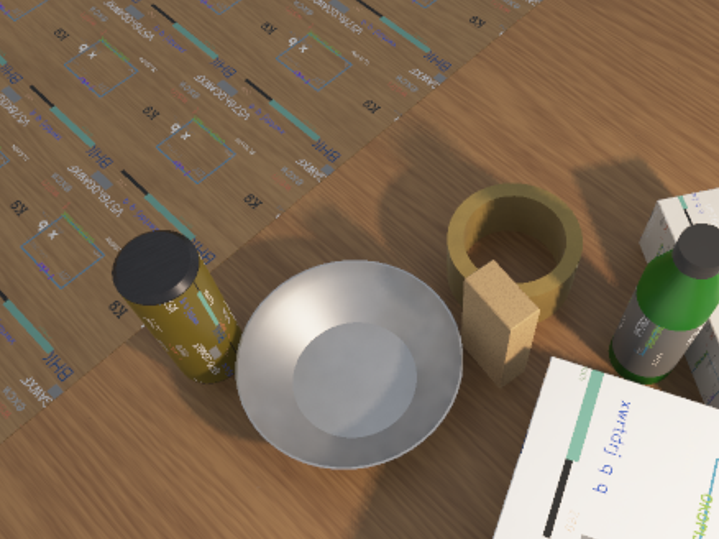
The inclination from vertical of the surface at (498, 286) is 90 deg.
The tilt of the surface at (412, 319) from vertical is 45 deg.
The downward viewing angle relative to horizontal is 59 deg.
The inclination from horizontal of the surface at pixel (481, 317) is 90 deg.
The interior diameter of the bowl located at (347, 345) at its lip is 6.1 inches.
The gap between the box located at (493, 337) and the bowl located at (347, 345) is 0.2 inches.
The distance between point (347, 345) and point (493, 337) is 4.8 inches.
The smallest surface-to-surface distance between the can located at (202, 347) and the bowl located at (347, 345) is 0.3 inches.
